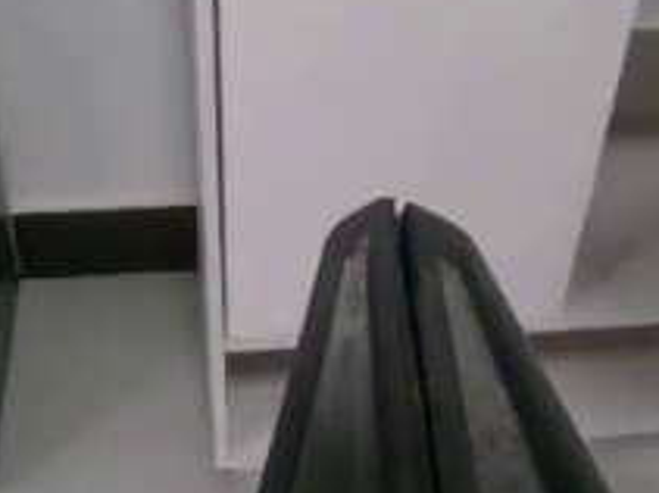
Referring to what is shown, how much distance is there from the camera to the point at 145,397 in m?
0.81

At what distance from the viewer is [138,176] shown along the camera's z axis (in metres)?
0.88

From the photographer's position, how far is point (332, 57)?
1.825 feet

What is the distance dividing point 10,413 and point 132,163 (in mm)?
233

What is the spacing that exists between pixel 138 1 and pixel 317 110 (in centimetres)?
28.3

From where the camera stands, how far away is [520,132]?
23.88 inches

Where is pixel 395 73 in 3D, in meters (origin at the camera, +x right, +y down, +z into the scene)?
(0.036, -0.095, 0.569)

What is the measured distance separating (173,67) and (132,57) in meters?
0.03

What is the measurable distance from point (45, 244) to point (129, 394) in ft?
0.57

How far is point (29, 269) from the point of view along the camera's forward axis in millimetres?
910

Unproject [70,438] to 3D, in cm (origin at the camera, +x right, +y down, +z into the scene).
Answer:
(-19.7, 14.6, 76.9)

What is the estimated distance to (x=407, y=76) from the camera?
1.872ft

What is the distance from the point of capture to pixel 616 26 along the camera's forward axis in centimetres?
57.5

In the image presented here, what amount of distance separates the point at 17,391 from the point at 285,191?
33.5 cm

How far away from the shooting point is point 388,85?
0.57m

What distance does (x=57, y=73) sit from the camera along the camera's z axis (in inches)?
32.17

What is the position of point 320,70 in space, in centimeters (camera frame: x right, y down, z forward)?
(-0.5, -9.6, 56.0)
